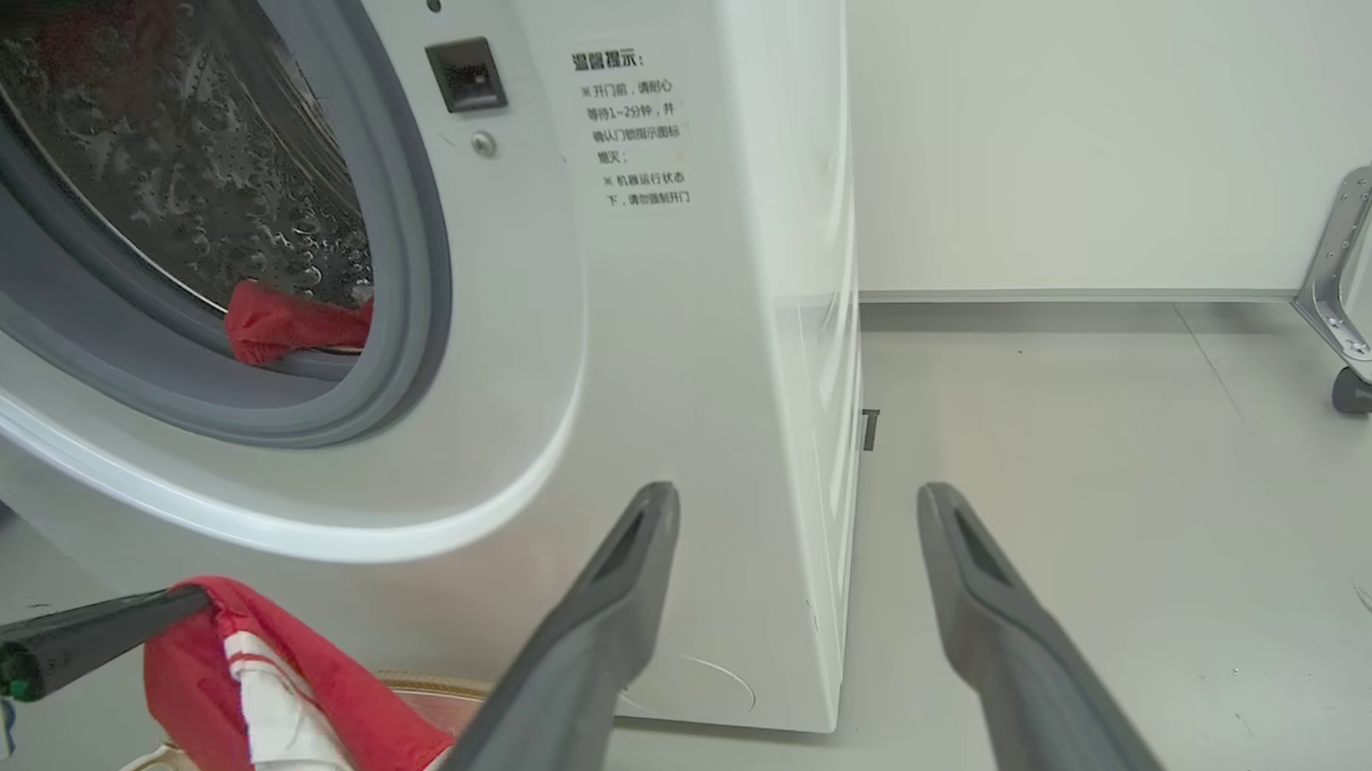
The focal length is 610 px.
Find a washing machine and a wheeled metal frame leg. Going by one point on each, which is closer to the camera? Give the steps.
Washing machine: pixel (543, 170), depth ≈ 20.4 cm
Wheeled metal frame leg: pixel (1363, 387), depth ≈ 62.8 cm
Comparison: 20.4 < 62.8
Closer to the camera: washing machine
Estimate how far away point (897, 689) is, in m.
0.48
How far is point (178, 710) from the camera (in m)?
0.26
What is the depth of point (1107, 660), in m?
0.48
